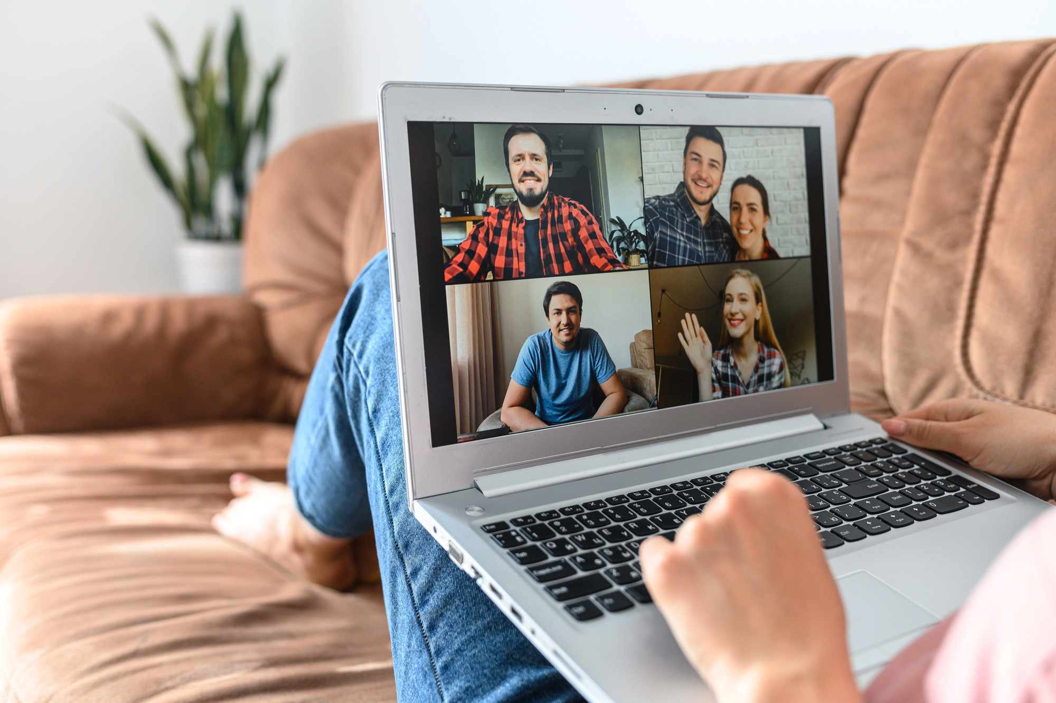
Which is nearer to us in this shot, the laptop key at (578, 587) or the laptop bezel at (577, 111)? laptop key
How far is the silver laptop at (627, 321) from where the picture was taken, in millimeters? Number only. 586
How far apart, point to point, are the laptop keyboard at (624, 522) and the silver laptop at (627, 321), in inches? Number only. 5.5
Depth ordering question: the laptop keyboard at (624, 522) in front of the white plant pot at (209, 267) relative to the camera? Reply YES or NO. YES.
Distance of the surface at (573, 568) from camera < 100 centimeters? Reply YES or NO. YES.
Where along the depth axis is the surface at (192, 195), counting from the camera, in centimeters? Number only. 198.8
